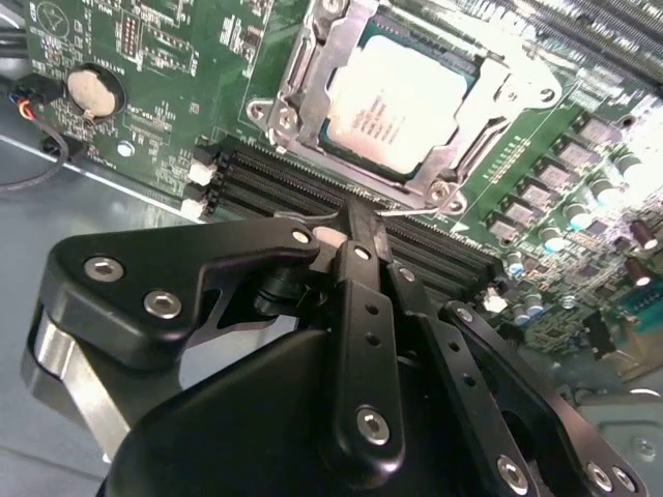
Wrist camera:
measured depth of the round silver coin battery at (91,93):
7 inches.
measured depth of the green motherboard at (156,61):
6 inches.
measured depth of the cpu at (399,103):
6 inches.
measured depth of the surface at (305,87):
6 inches.
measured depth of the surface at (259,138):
7 inches.
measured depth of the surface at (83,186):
8 inches.
